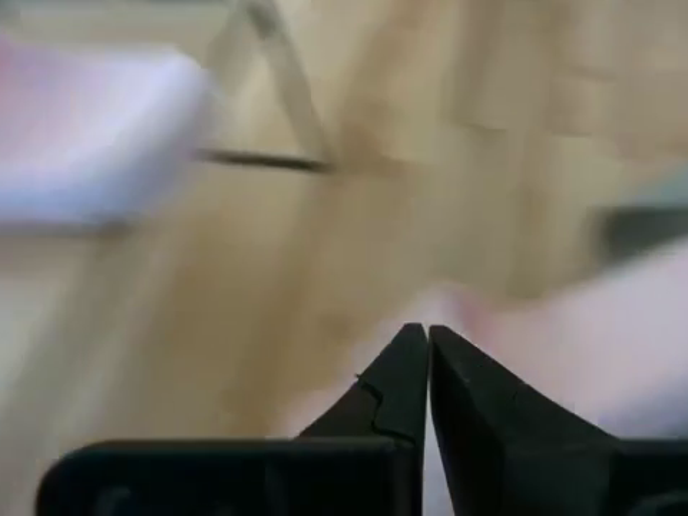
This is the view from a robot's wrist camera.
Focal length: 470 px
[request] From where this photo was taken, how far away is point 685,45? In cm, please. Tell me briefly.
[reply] Depth: 47cm.
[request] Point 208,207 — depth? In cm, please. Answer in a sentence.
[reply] The camera is 44cm from point 208,207.
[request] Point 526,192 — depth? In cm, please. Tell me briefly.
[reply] About 39cm.
